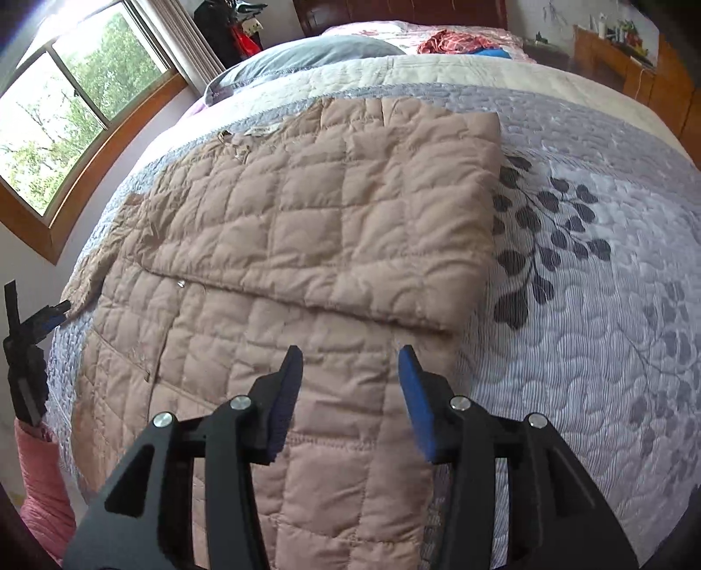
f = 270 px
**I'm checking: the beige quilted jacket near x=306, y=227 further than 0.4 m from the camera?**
no

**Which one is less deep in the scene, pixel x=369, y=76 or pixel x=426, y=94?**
pixel x=426, y=94

